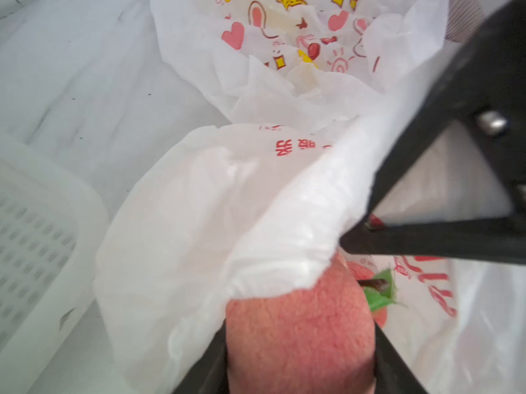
**Question:** Determine if the white perforated plastic basket at (x=35, y=216) is positioned left of the end effector. Return a boolean.
**Answer:** true

**Question:** Measured only along the gripper's pointing direction, how far away from the fingertips is the white perforated plastic basket at (x=35, y=216) (centimetres)? Tell me briefly.
**Answer:** The white perforated plastic basket at (x=35, y=216): 10.9 centimetres.

